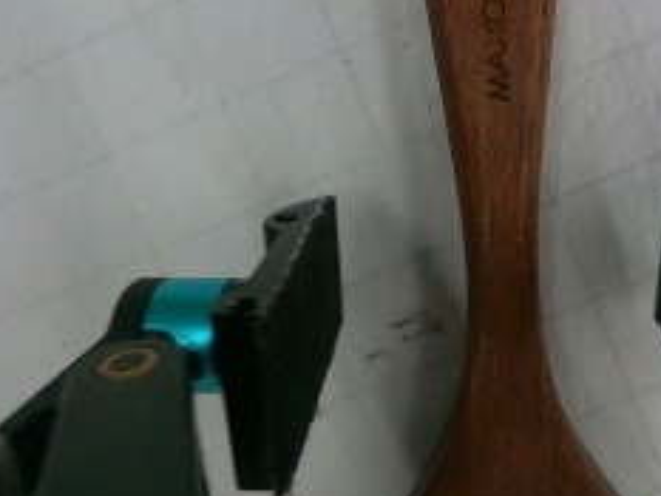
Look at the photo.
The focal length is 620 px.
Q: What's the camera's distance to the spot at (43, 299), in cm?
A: Roughly 12.4 centimeters.
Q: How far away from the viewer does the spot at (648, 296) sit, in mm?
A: Close to 101 millimeters.
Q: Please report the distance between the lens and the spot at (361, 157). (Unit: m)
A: It's about 0.108 meters away.
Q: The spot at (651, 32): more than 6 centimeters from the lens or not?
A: Yes.
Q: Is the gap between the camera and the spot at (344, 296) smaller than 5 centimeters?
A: No.
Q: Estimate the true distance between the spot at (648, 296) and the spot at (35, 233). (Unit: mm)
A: Looks like 111 millimeters.
